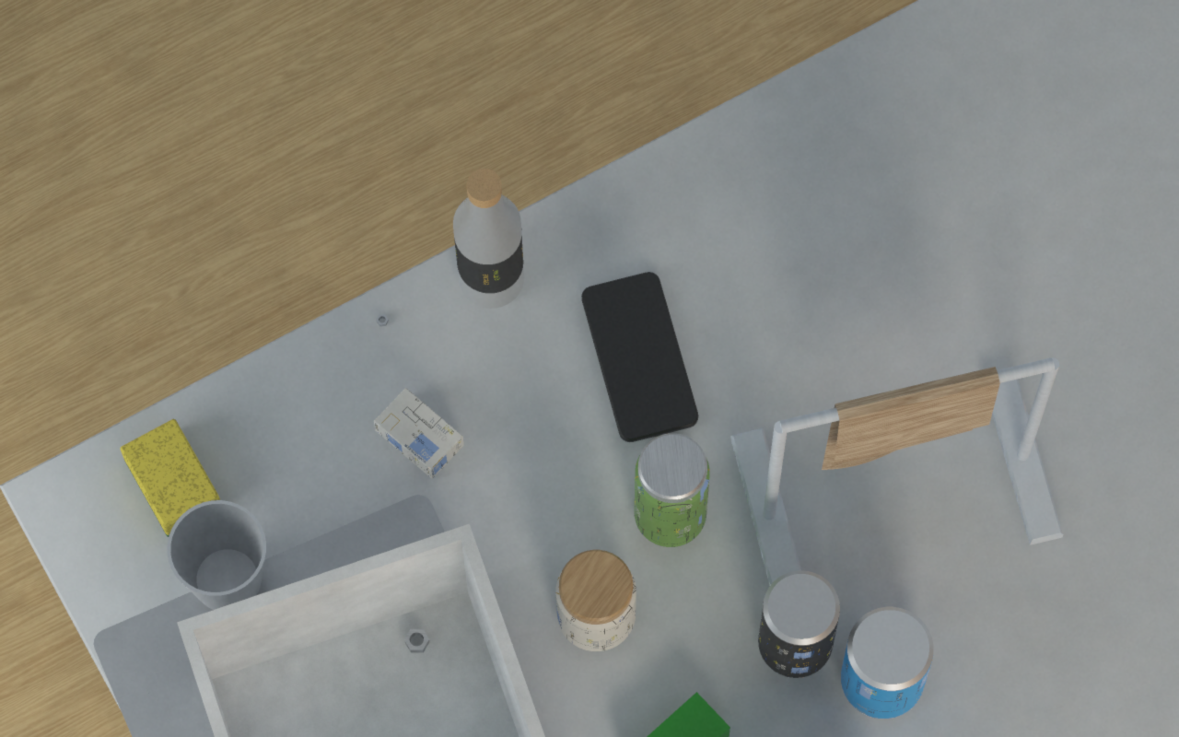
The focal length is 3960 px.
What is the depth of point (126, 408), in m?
4.28
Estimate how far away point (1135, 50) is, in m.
3.69
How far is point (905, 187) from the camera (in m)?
3.64
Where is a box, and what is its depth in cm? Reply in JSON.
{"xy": [418, 433], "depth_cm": 353.7}
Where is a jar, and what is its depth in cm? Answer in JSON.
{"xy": [596, 601], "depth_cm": 341.3}
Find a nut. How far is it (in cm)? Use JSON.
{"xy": [418, 648], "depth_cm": 348.9}
